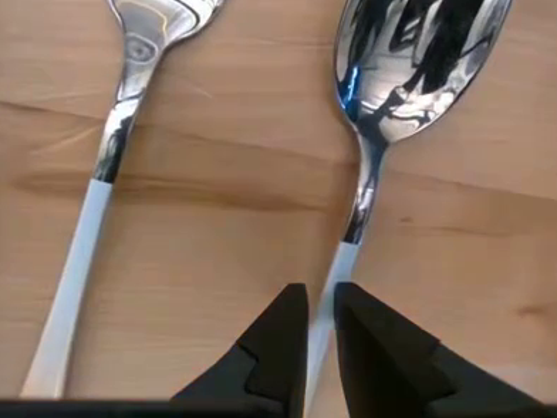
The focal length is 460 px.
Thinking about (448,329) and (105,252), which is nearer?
(105,252)

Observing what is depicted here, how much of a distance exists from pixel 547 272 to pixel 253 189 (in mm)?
90

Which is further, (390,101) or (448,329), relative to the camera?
(448,329)

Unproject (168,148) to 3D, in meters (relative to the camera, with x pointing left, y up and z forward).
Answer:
(0.025, 0.014, 0.105)

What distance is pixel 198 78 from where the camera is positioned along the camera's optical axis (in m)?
0.103

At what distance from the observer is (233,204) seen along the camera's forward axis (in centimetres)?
11.1

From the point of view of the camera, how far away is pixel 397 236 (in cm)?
12.1

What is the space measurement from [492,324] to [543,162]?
0.048 m

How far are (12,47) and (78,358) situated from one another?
72mm

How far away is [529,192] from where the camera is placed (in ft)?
0.412

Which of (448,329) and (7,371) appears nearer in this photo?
(7,371)

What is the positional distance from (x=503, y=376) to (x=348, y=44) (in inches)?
4.23

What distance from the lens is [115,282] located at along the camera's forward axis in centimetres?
10.9

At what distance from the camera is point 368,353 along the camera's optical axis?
0.261 feet

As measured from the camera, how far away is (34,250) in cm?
10.4

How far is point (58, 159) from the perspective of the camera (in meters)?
0.101

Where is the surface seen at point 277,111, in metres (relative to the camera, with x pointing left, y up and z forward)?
(0.000, 0.023, 0.108)
